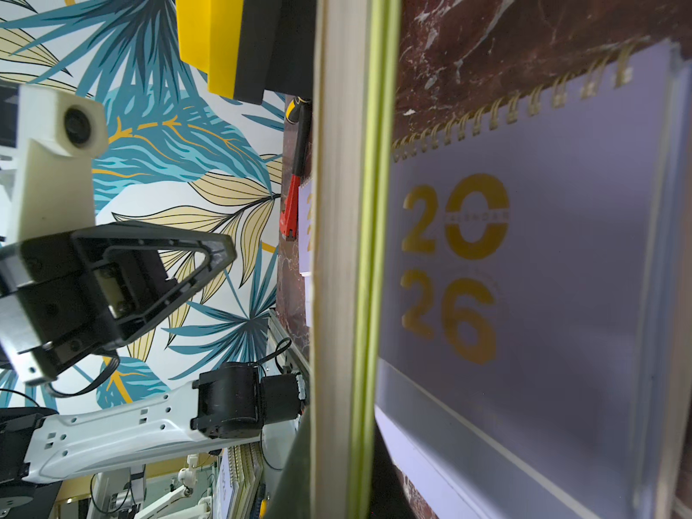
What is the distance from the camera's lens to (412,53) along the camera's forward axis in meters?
0.243

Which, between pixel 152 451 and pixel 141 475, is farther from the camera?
pixel 141 475

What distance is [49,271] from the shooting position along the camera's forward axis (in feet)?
0.462

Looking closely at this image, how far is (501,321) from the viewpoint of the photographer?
0.126 meters

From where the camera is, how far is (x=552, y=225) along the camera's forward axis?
0.107 m

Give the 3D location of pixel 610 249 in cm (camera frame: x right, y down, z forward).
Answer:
(8.2, -0.3, 9.3)

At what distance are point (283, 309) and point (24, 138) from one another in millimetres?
502

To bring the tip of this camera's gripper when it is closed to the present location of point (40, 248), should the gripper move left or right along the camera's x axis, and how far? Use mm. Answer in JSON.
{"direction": "left", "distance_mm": 148}

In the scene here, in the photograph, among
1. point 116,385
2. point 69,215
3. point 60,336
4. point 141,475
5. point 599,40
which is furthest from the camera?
point 141,475

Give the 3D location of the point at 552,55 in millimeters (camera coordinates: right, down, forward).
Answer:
(102, -94, 146)

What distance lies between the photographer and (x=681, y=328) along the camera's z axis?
95 millimetres

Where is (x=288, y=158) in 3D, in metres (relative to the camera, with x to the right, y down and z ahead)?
(-0.122, -0.200, 0.611)

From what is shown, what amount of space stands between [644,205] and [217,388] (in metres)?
0.432

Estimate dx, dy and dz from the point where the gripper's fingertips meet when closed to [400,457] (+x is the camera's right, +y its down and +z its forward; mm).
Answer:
(46, 98, 140)

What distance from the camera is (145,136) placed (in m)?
0.594

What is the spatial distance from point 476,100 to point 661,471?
0.597ft

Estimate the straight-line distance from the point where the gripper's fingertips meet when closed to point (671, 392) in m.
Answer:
0.108

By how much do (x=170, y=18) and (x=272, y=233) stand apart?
1.535 feet

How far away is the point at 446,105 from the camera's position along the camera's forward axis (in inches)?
8.16

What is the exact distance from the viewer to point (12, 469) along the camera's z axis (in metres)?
0.325

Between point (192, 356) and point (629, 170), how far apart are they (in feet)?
2.573

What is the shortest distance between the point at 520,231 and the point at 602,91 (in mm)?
47

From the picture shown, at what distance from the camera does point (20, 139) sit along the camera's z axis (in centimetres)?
14.3

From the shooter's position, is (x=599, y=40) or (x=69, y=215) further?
(x=69, y=215)

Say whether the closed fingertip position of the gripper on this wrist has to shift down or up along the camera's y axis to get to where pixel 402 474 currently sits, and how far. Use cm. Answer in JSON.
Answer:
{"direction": "down", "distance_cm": 11.3}

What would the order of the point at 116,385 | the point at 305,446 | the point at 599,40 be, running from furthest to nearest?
the point at 116,385 > the point at 599,40 > the point at 305,446

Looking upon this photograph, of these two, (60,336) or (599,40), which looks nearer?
(599,40)
